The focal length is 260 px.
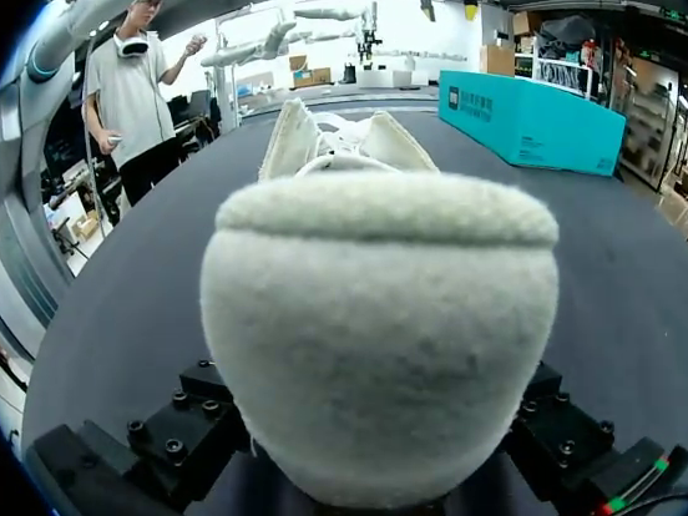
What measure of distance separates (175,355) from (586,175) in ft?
2.008

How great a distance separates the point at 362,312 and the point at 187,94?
518.4cm

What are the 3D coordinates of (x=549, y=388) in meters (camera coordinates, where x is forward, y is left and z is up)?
(0.057, -0.064, -0.043)

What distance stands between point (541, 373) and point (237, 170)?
453mm

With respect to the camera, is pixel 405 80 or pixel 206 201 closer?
pixel 206 201

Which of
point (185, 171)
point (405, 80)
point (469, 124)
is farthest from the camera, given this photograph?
point (405, 80)

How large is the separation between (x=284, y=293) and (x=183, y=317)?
0.168 meters

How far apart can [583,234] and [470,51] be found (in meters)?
5.082

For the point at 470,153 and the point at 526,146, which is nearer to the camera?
the point at 526,146

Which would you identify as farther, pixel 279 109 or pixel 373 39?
pixel 373 39

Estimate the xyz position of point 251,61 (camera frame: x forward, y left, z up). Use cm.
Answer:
(142.2, 72.2, 140.6)

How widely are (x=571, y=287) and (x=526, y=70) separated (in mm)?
4697

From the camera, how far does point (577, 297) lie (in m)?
0.134

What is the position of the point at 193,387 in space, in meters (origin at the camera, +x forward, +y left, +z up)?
(0.071, 0.052, -0.043)

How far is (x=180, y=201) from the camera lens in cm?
33.6

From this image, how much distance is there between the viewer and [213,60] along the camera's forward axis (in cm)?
124.4

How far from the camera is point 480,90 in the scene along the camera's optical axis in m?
0.357

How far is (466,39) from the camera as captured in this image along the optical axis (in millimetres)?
3011

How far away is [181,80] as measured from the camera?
10.328 feet

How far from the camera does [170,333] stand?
0.508ft

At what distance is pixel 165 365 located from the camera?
0.134 meters

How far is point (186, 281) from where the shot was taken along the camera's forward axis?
19.7 cm

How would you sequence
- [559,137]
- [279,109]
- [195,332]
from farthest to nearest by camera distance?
[279,109]
[559,137]
[195,332]
